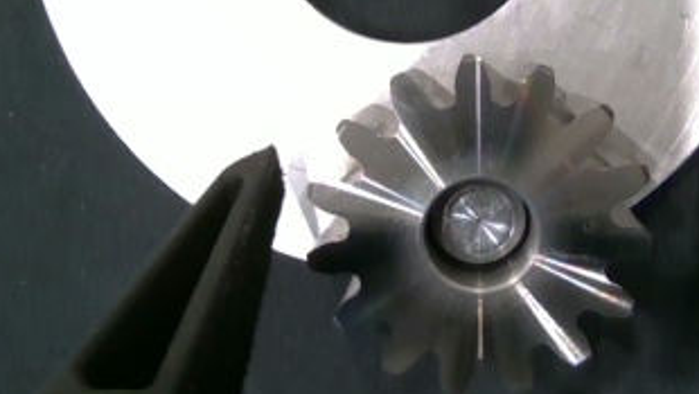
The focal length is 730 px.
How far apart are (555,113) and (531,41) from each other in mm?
28

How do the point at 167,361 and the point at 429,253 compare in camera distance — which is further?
the point at 429,253

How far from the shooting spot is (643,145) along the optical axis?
0.130 meters

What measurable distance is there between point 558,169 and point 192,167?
0.234 ft

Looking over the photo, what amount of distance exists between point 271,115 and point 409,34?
30 mm

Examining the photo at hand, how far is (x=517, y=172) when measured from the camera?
0.350ft

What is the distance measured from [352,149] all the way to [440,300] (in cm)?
2.7

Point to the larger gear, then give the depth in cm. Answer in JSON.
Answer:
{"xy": [483, 224], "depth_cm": 10.8}

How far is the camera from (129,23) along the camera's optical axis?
0.465 feet

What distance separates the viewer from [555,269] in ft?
0.344

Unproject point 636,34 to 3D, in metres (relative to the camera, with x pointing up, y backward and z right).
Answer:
(0.030, -0.128, 0.053)

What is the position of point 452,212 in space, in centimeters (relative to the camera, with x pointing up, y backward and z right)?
(-0.2, -10.9, 1.6)

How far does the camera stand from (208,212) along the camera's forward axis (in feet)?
0.364

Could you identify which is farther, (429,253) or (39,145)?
(39,145)

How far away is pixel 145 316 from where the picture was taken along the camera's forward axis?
0.309 feet

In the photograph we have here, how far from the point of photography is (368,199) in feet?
0.369

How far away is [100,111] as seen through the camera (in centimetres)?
15.1
